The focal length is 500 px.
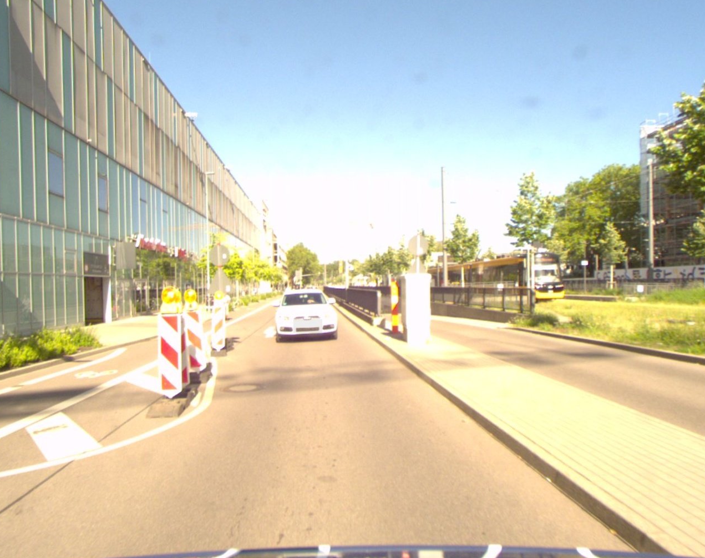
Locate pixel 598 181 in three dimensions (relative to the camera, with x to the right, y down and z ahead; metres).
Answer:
(36.31, -14.33, 77.69)

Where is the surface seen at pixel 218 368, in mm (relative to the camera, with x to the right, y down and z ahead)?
(-3030, 2014, 11100)

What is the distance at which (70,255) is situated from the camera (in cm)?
2261

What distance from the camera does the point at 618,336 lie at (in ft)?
46.7

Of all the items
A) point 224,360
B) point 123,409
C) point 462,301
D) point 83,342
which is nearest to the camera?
point 123,409

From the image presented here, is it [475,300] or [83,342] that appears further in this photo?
[475,300]

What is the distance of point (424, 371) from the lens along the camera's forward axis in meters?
9.17

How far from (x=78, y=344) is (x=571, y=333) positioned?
48.9 ft

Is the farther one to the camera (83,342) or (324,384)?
(83,342)

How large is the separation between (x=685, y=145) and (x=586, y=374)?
23.7 feet

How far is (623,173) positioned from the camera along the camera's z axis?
75660mm

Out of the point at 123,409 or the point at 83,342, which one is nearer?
the point at 123,409

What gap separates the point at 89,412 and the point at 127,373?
3759mm

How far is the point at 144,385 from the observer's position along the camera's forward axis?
9.29 meters

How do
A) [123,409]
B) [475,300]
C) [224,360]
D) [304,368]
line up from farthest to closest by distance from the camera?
[475,300]
[224,360]
[304,368]
[123,409]

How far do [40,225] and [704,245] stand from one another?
3668 cm

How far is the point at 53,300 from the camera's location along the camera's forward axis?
827 inches

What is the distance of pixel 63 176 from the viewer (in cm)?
2215

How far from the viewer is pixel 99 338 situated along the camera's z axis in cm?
1896

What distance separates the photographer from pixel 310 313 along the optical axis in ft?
50.2

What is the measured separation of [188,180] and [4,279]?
28.7 meters

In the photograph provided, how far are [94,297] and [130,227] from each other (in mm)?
5080

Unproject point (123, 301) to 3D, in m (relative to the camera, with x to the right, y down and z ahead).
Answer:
(-13.53, 1.32, 28.94)
